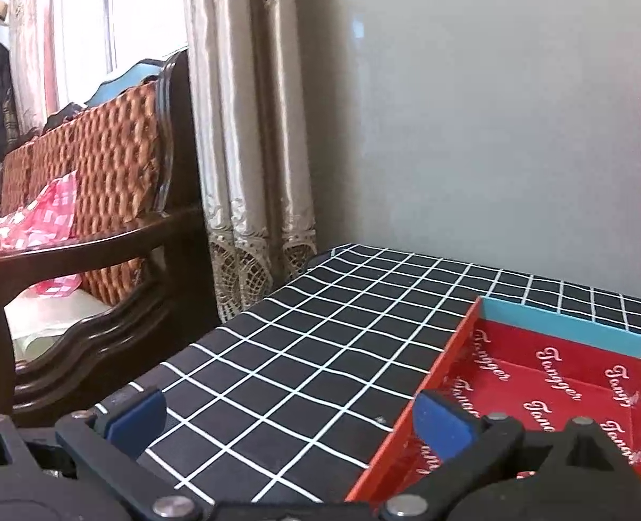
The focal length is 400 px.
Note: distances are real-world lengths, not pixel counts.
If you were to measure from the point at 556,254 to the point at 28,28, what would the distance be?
6.873 feet

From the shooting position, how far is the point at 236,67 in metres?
0.537

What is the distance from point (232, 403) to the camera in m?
0.292

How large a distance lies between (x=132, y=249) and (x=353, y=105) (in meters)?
0.428

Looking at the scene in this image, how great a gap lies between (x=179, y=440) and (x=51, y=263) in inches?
15.05

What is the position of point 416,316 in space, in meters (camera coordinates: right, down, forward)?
(0.102, 0.058, 0.411)

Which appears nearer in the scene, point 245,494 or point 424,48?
point 245,494

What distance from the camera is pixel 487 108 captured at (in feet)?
1.637

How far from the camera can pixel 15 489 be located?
4.6 cm

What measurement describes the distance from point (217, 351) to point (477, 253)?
15.90 inches

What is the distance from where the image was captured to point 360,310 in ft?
1.414

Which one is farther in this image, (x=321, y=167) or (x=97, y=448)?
(x=321, y=167)

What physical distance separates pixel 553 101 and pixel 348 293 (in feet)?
1.268

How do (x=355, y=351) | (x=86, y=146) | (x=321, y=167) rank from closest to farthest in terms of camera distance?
(x=355, y=351)
(x=321, y=167)
(x=86, y=146)

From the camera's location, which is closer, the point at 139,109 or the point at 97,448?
the point at 97,448

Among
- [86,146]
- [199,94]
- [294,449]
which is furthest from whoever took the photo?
[86,146]

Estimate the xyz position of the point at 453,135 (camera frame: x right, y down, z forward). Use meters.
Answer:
(0.195, -0.186, 0.540)

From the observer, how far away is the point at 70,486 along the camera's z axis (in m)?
0.052

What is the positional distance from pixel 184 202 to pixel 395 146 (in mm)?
395

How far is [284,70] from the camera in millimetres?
564

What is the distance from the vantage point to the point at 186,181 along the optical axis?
2.325ft

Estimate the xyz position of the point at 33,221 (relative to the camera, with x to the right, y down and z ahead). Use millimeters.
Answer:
(-792, -129, 891)

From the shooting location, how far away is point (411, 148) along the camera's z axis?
22.91 inches
